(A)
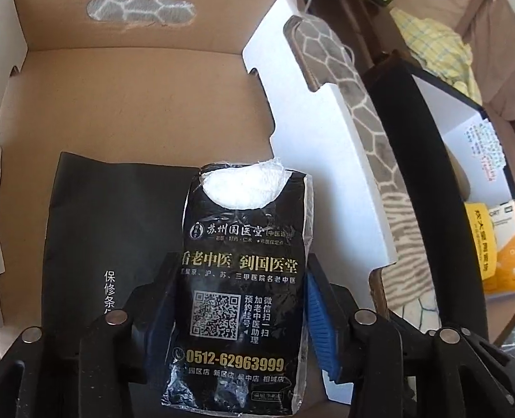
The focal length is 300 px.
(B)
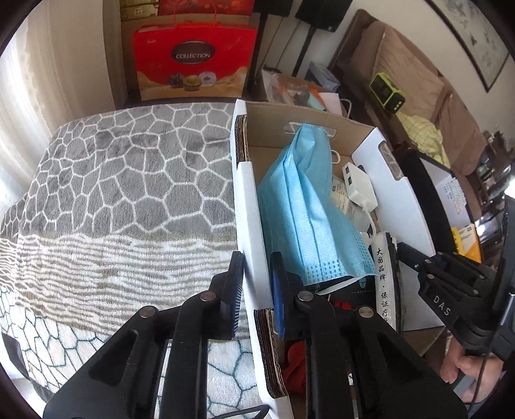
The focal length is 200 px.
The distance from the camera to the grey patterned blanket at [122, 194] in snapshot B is 16.3 cm.
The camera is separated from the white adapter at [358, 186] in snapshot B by 19.5 cm.
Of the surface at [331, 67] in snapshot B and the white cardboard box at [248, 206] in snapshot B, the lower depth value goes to the white cardboard box at [248, 206] in snapshot B.
